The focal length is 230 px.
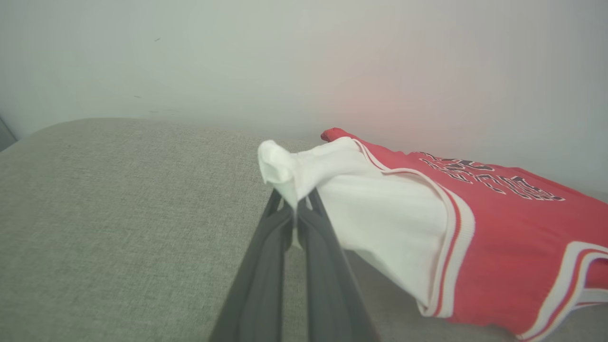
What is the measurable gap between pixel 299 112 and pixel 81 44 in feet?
1.32

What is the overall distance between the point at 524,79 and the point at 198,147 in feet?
1.58

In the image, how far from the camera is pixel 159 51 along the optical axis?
380mm

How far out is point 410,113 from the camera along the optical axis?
15.76 inches

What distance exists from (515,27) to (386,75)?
18.0cm

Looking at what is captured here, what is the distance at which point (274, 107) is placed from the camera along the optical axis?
424 mm

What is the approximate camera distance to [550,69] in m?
0.33

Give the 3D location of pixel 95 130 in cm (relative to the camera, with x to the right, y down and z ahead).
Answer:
(-24.4, -4.0, 26.7)

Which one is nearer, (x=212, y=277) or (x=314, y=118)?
(x=212, y=277)

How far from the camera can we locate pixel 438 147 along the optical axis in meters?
0.44

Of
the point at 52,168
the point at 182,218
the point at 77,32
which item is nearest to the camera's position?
the point at 182,218

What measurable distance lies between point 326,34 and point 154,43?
11.05 inches

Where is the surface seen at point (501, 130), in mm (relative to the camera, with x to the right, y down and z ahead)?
(359, -61, 400)

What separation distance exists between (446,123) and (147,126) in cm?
46.3

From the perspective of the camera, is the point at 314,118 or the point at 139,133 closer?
the point at 139,133

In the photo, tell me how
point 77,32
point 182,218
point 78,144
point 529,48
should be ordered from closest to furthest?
1. point 182,218
2. point 78,144
3. point 529,48
4. point 77,32

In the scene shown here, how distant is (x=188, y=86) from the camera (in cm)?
41.7

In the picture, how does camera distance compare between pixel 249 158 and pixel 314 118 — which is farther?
pixel 314 118

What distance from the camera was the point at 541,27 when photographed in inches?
11.54

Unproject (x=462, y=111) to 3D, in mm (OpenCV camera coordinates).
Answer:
(275, -90, 387)

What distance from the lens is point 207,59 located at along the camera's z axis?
0.38 metres

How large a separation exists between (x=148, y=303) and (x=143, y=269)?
0.94 inches

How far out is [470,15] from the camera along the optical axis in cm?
29.8
